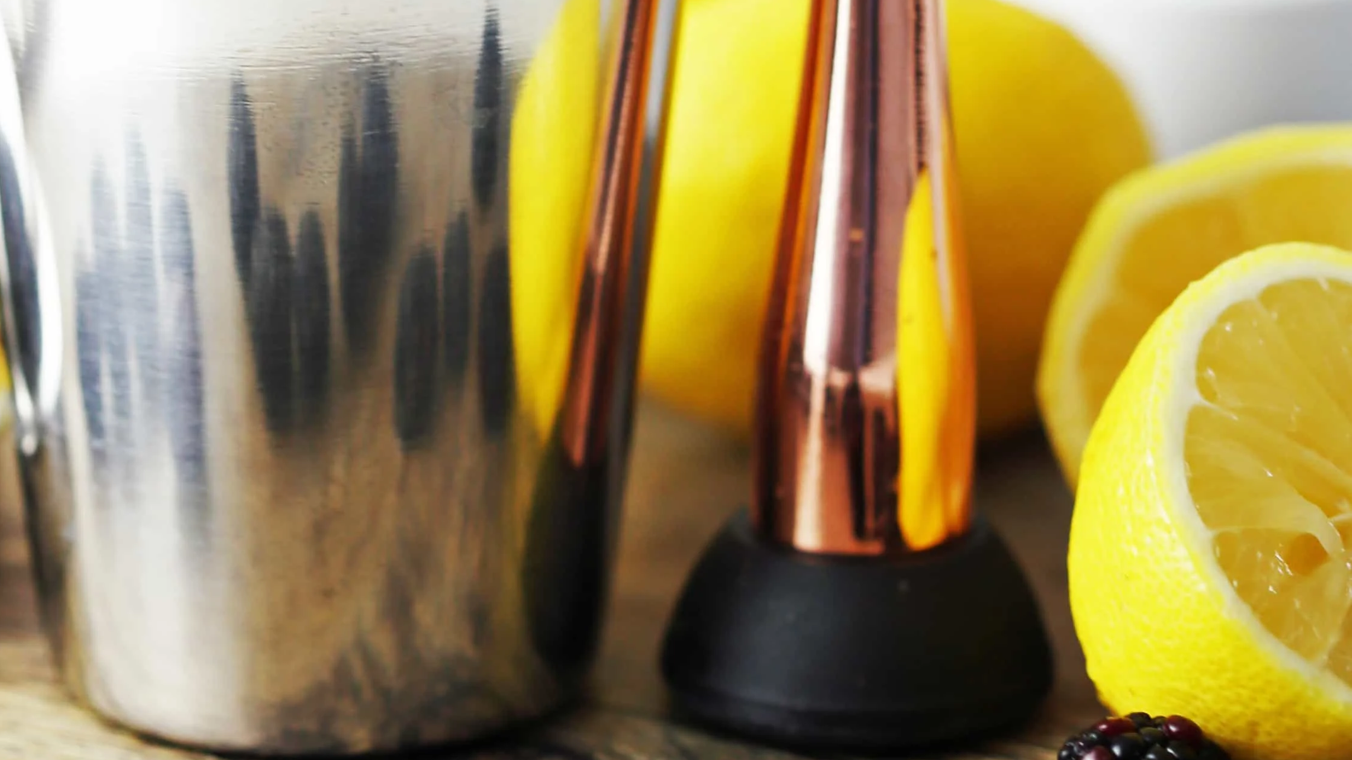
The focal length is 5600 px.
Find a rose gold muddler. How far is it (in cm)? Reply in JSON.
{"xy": [878, 142], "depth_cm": 58.2}
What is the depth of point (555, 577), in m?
0.605
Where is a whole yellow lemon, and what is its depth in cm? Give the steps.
Position in the image: (744, 172)
Edges: (659, 233), (1140, 124)
Apparent size = √((1140 - 659)² + (233 - 124)²) = 493 px
Actual size ≈ 5.8 cm
Distance from the camera = focal length × actual size / apparent size = 5600 × 5.8 / 493 = 65.9 cm
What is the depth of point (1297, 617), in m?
0.566
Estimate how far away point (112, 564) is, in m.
0.599
